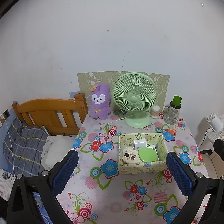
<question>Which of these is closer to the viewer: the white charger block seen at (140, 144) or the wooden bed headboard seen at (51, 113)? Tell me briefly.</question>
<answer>Should be the white charger block.</answer>
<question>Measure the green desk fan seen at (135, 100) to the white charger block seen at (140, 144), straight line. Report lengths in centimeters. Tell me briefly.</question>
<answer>About 19.9 centimetres apart.</answer>
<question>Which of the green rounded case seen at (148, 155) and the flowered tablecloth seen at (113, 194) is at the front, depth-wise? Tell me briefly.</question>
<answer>Looks like the flowered tablecloth.</answer>
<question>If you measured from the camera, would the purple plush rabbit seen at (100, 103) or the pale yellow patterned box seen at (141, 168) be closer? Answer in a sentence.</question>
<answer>The pale yellow patterned box is nearer the lens.</answer>
